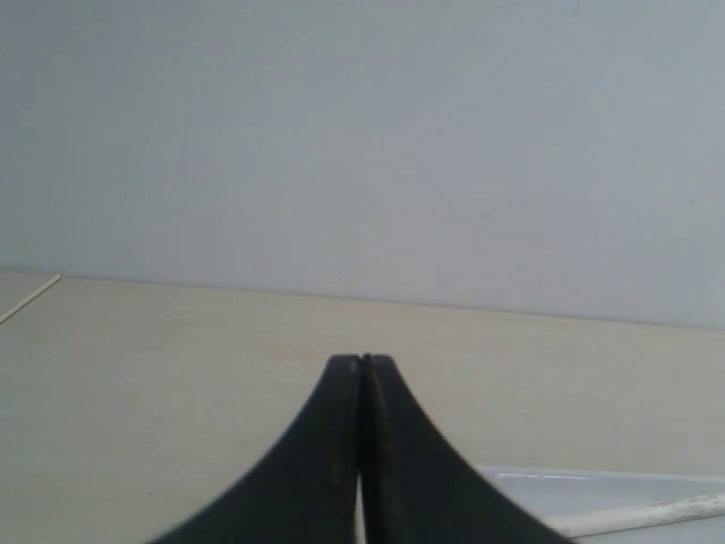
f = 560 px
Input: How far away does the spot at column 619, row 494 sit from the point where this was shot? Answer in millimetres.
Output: 419 millimetres
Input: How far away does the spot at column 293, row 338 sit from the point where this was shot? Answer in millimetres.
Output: 605 millimetres
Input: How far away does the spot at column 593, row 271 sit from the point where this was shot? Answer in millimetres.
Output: 680 millimetres
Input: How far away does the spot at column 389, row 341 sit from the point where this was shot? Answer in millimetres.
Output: 617 millimetres
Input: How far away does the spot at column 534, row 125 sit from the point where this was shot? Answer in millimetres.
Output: 611 millimetres
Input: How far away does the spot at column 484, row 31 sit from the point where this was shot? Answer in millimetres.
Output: 574 millimetres
